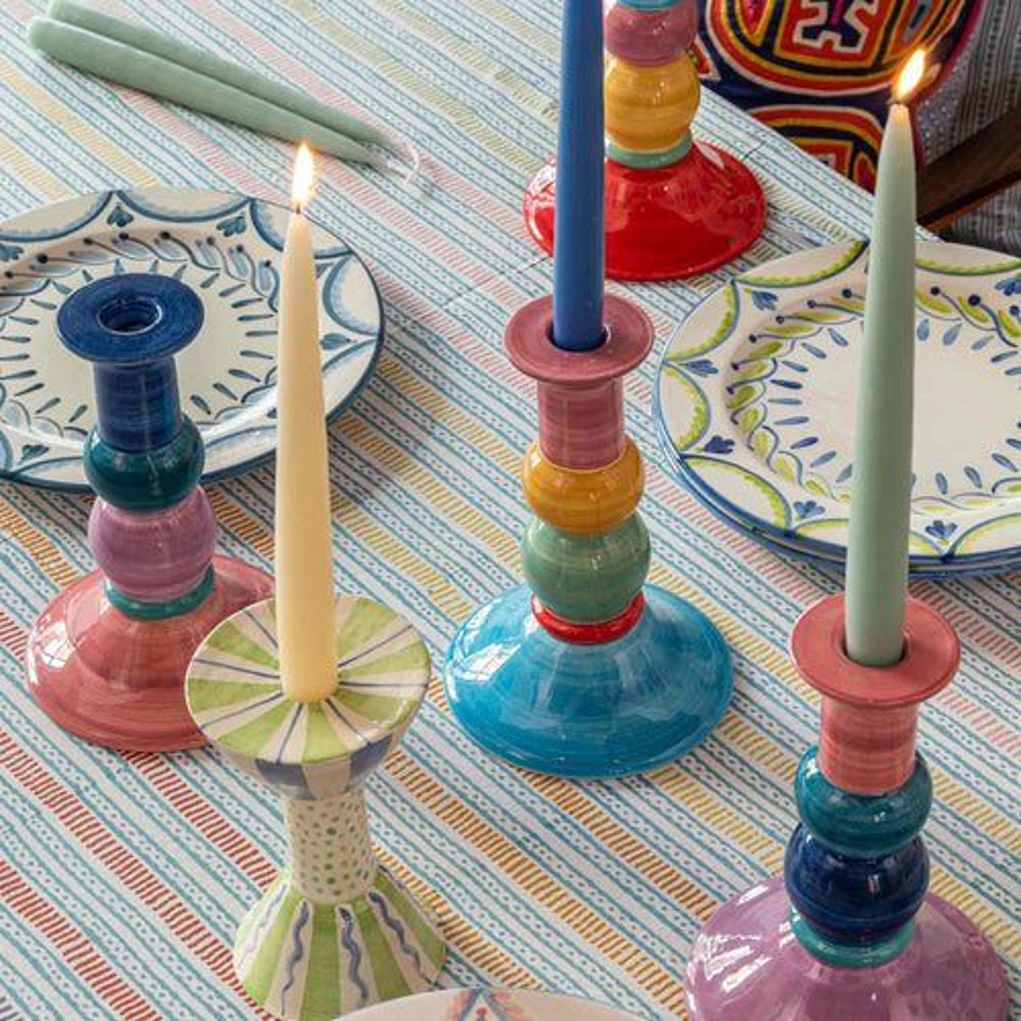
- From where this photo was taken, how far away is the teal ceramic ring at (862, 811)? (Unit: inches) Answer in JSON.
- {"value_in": 39.4}
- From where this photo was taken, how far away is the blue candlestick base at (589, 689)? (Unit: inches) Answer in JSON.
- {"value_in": 47.2}
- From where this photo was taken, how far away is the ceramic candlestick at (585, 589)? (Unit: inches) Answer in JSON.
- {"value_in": 46.2}
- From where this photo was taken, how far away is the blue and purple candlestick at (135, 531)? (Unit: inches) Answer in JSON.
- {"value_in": 46.6}
